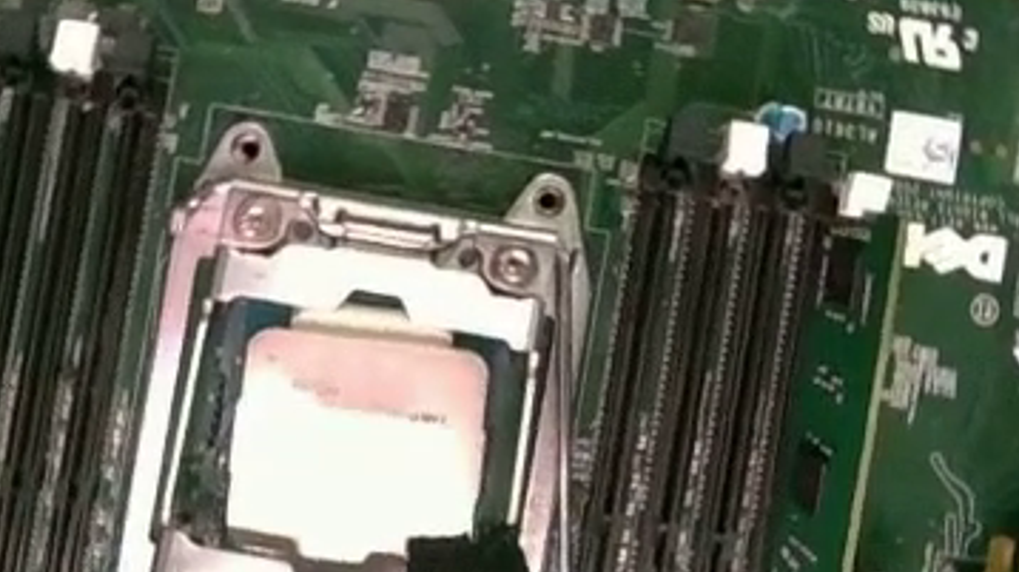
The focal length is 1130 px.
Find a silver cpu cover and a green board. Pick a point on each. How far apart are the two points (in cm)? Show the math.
Silver cpu cover: at (362, 365), depth ≈ 19.7 cm
Green board: at (439, 32), depth ≈ 20.8 cm
Difference across the image ≈ 6.0 cm
Depth difference = 20.8 - 19.7 = 1.1 cm
Distance = sqrt(difference across the image^2 + depth difference^2) = sqrt(6.0^2 + 1.1^2) = 6.1 cm
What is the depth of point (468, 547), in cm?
14.6
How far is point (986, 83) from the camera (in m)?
0.21
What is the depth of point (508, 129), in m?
0.21
